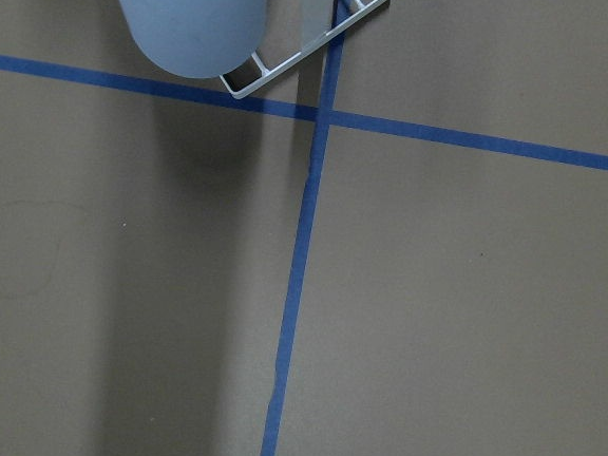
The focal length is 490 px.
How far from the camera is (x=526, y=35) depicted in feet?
1.118

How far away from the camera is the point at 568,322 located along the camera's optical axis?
1.157 feet

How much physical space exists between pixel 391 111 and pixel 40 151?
248mm

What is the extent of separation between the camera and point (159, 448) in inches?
13.97

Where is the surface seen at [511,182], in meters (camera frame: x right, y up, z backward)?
(0.148, 0.033, -0.346)

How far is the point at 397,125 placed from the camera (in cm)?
34.3

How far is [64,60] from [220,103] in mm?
112

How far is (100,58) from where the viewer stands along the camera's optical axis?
1.109 feet

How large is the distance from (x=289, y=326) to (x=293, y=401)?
5.5 cm

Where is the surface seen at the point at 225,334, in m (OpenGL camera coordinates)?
(-0.056, -0.076, -0.350)

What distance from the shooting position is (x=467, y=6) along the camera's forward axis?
0.339 metres

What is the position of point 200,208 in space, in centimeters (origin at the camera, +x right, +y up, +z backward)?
(-7.4, 1.4, -34.4)

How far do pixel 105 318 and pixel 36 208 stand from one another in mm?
91

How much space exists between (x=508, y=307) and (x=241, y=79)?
0.821 ft

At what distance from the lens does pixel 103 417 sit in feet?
1.158

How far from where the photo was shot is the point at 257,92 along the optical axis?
1.117 ft

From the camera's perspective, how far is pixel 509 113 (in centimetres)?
34.4

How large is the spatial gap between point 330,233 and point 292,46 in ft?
0.438
